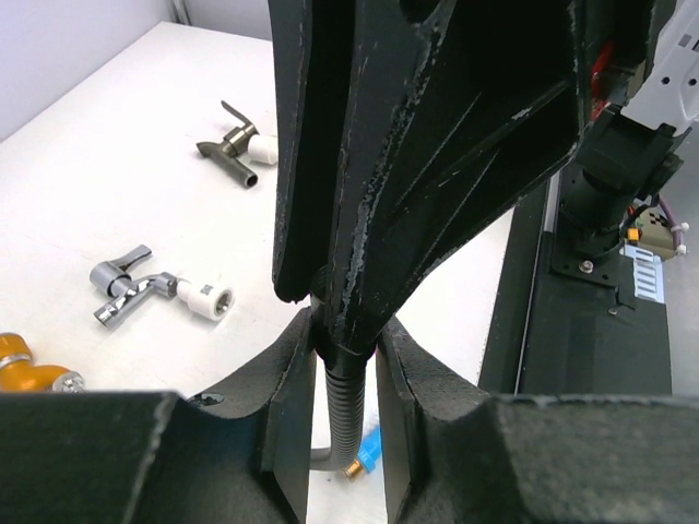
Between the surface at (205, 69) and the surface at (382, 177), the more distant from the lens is the surface at (205, 69).
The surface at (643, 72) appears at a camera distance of 10 cm.
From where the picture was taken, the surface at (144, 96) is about 66 cm away.
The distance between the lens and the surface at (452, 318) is 44 cm.
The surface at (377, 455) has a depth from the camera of 35 cm.
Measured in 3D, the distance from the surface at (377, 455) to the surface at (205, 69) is 66 cm.
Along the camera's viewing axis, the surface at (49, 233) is 50 cm out.
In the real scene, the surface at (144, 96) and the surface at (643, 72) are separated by 72 cm, point to point.
